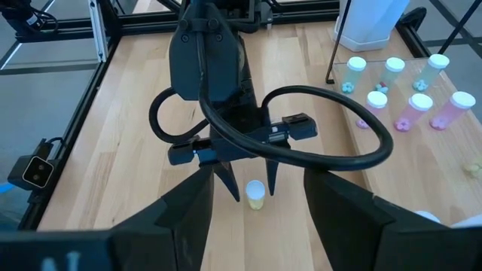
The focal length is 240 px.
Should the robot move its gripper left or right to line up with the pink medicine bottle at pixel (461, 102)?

right

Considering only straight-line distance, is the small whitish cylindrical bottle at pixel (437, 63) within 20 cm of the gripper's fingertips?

no

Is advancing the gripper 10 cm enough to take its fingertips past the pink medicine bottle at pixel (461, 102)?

no

